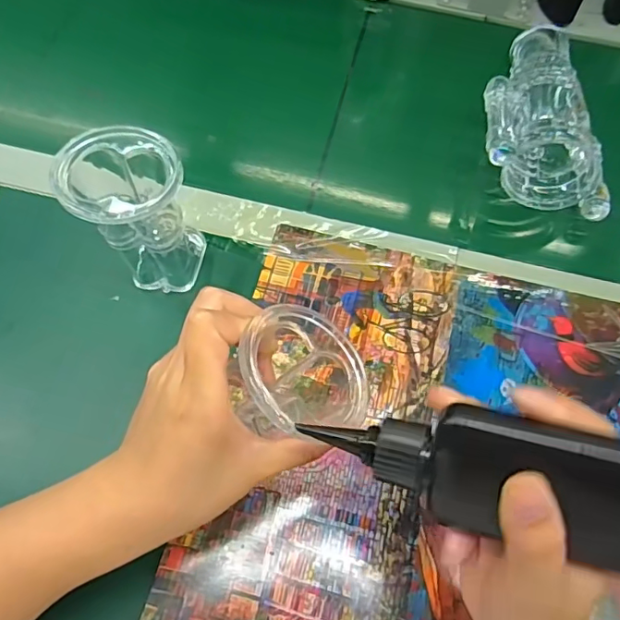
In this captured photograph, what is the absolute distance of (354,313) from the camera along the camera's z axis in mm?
414

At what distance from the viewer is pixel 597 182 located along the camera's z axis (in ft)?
1.449

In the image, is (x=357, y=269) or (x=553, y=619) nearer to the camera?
(x=553, y=619)

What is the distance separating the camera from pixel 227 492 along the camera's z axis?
0.851 ft

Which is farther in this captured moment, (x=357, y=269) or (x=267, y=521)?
(x=357, y=269)

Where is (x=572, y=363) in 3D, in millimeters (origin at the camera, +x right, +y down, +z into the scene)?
(201, 41, 399)

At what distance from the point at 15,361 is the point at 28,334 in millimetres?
22

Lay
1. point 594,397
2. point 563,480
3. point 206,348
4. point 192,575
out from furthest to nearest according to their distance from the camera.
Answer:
point 594,397, point 192,575, point 206,348, point 563,480

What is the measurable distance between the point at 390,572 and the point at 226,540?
10.7 centimetres

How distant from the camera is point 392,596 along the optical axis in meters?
0.329

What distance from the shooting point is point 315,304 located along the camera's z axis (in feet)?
1.372

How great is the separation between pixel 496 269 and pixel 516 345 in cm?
6.8

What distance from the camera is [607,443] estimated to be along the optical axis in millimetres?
176

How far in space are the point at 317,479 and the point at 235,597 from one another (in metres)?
0.088

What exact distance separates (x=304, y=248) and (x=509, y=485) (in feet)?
0.956

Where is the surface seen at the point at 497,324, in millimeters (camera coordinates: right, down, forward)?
(147, 12, 411)

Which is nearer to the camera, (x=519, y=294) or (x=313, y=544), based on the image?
(x=313, y=544)

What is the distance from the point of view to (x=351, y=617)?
12.76 inches

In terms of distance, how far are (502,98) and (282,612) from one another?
1.380ft

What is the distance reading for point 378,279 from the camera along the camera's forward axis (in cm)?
42.7

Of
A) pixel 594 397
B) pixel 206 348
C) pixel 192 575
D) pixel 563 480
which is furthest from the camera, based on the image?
pixel 594 397

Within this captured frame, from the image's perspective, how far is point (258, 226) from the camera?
44.5 centimetres

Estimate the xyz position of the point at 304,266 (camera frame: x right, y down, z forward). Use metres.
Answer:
(-0.004, -0.035, 0.431)
